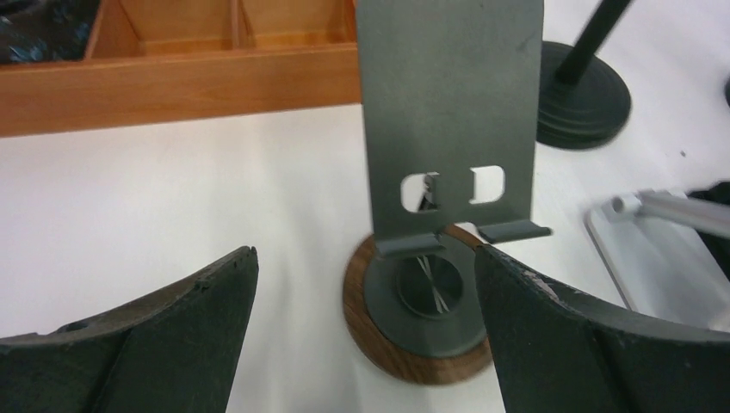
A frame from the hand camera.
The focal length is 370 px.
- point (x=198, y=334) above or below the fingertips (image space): below
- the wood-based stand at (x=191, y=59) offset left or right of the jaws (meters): 0.11 to the left
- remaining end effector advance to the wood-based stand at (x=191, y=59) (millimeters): 132
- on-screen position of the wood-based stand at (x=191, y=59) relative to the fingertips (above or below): above
